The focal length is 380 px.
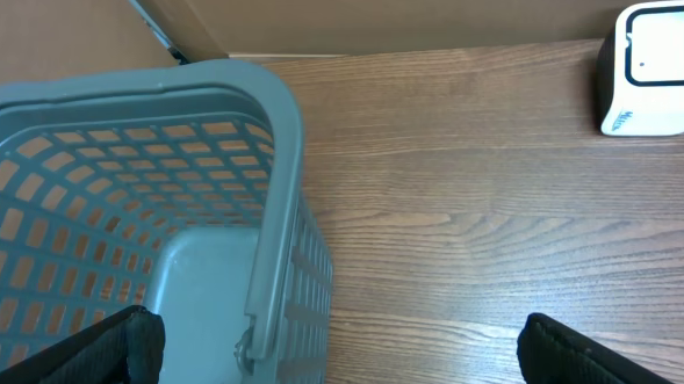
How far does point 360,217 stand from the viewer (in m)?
0.48

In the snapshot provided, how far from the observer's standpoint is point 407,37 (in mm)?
580

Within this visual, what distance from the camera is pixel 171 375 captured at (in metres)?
0.44

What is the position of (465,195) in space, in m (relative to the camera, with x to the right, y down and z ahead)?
(0.150, 0.004, 0.462)

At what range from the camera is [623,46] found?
0.41 m

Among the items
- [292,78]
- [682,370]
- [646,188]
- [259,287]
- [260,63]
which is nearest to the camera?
[259,287]

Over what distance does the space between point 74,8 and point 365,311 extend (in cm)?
57.8

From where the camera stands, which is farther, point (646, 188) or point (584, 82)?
point (584, 82)

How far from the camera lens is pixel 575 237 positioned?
417mm

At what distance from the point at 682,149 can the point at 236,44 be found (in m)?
0.66

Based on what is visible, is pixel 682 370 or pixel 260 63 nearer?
pixel 682 370

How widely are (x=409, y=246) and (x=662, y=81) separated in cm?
31.7

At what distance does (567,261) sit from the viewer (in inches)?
16.12

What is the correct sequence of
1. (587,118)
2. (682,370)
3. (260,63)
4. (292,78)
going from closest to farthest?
(682,370)
(587,118)
(292,78)
(260,63)

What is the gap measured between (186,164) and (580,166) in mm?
434

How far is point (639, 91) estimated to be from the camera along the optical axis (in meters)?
0.40

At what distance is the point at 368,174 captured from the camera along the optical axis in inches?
19.77

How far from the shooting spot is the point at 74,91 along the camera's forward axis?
0.866 feet

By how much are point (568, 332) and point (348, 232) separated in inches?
15.68

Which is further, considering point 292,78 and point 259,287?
point 292,78

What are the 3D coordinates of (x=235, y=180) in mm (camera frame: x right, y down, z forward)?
(-100, -11, 354)

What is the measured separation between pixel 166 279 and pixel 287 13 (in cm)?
42.8

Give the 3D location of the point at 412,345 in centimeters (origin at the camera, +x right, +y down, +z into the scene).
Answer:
(7.7, 16.7, 41.0)
